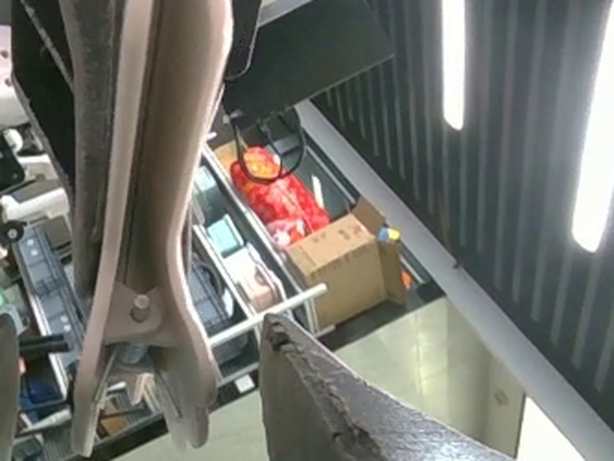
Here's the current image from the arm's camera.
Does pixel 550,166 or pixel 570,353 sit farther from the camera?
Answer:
Pixel 570,353.
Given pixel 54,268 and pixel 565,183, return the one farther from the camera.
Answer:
Pixel 54,268.
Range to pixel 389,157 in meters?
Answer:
4.81 metres.
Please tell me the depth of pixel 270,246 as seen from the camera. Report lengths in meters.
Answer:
4.34 metres.
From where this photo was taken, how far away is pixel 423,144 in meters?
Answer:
4.42 metres.
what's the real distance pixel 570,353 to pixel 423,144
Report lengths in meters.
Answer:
1.26 metres.
